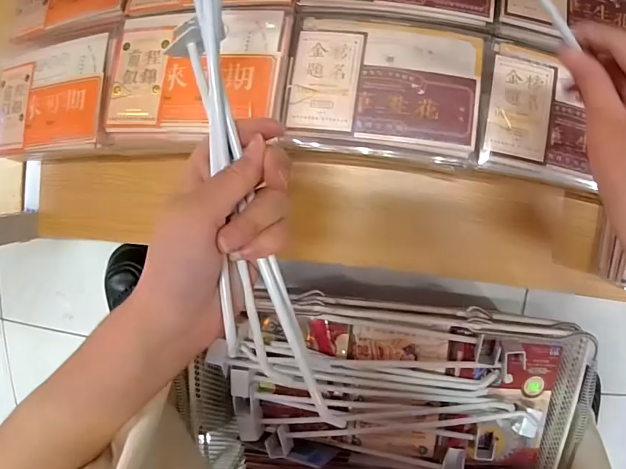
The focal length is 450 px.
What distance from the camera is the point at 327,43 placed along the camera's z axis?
1.059 ft

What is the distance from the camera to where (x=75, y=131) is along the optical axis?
0.343 metres

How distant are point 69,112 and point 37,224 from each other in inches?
7.27

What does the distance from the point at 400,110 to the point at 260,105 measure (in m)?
0.101

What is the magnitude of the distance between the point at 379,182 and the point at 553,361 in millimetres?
237

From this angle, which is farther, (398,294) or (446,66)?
(398,294)

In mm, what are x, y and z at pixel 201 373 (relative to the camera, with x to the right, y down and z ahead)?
(-108, 126, 400)

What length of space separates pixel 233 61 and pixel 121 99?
98 millimetres

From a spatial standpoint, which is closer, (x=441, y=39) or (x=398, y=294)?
(x=441, y=39)

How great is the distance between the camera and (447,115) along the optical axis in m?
0.314

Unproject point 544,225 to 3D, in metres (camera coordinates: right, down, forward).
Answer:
(0.211, -0.013, 0.375)

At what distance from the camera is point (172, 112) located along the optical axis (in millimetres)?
330

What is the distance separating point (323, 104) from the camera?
326mm

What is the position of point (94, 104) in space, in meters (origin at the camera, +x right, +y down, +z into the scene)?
(-0.185, -0.113, 0.335)

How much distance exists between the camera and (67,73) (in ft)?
1.098

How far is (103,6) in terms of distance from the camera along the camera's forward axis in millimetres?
328

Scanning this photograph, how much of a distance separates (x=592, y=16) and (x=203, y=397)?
47.9 cm

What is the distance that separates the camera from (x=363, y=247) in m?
0.421

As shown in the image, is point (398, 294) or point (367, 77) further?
point (398, 294)

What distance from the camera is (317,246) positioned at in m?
0.432

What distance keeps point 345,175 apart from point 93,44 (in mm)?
265
